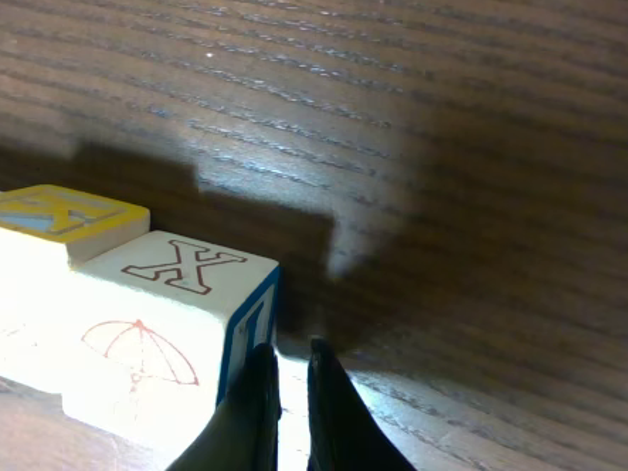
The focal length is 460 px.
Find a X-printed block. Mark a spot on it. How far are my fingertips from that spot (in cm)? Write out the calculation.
Where the fingertips would meet: at (284, 382), depth: about 9.5 cm
X-printed block: at (173, 322), depth: about 7.5 cm
Ahead = object depth - fingertip depth = 7.5 - 9.5 = -2.0 cm
Right of the fingertips: about -1.8 cm
Down from the fingertips: about -1.7 cm
Distance = sqrt(ahead^2 + right^2 + down^2) = sqrt((-2.0)^2 + (-1.8)^2 + (-1.7)^2) = 3.2 cm
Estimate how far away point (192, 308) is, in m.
0.074
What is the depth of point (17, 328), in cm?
8.5
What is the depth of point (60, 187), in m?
0.107
